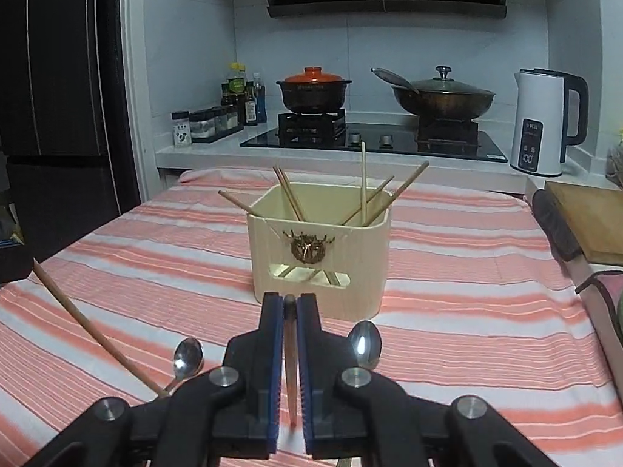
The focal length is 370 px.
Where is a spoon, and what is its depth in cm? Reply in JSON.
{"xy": [366, 338], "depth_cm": 36.5}
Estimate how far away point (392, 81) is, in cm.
85.8
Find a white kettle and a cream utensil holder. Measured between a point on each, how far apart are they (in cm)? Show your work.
White kettle: pixel (541, 138), depth: about 69.7 cm
Cream utensil holder: pixel (349, 250), depth: about 39.5 cm
Difference in the image plane: about 54.9 cm
Depth difference = 69.7 - 39.5 = 30.2 cm
Distance = sqrt(difference in the image plane^2 + depth difference^2) = sqrt(54.9^2 + 30.2^2) = 62.7 cm
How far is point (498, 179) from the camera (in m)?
0.768
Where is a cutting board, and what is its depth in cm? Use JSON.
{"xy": [605, 209], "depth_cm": 47.7}
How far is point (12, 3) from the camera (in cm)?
108.5
